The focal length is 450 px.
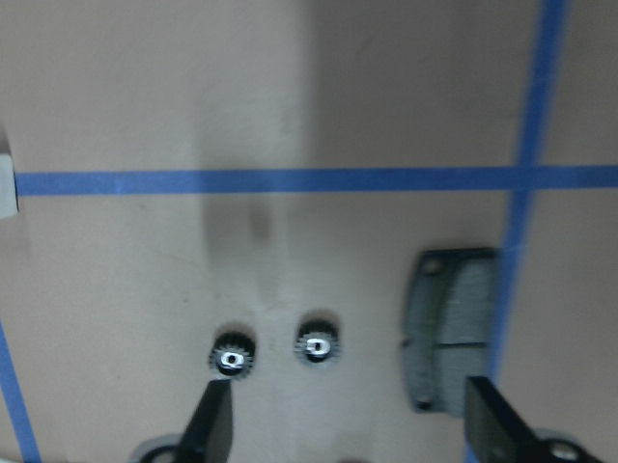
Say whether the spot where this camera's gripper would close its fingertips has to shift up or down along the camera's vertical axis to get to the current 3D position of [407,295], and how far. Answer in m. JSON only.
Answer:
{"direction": "up", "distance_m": 0.028}

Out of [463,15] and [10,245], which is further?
[10,245]

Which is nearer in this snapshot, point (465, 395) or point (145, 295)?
point (465, 395)

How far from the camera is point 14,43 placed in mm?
174

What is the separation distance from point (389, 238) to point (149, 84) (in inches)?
4.76

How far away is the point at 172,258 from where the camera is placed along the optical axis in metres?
0.207

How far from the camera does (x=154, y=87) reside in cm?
18.0

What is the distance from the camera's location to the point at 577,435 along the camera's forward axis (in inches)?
9.71

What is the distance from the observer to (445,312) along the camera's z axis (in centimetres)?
20.8

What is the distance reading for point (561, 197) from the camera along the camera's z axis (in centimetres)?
19.8

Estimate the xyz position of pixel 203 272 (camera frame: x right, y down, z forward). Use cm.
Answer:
(-5.1, 1.8, 20.9)

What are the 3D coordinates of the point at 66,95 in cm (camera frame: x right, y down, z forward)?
(-9.9, -5.6, 18.1)

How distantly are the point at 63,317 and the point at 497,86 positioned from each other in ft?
0.731

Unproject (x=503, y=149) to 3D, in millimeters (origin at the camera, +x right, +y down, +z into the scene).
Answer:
(81, -36, 190)

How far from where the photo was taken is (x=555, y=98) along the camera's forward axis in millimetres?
183

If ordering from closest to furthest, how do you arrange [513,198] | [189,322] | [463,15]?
[463,15] < [513,198] < [189,322]

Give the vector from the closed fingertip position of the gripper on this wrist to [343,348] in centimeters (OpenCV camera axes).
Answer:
(0.3, 0.0, 6.4)

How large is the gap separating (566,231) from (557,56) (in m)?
0.076

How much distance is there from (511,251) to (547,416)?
0.339ft

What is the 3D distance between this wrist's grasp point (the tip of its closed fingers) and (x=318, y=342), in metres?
0.061

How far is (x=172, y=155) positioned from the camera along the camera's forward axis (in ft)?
0.624

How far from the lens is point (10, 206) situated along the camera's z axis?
0.644ft

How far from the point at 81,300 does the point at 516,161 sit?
0.208m

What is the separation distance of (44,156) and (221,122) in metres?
0.077

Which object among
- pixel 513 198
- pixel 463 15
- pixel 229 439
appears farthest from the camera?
pixel 513 198

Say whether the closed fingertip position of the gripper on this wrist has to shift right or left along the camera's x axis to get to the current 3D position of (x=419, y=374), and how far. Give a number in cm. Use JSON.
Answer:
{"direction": "right", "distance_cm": 4.1}

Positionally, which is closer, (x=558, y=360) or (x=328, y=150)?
(x=328, y=150)
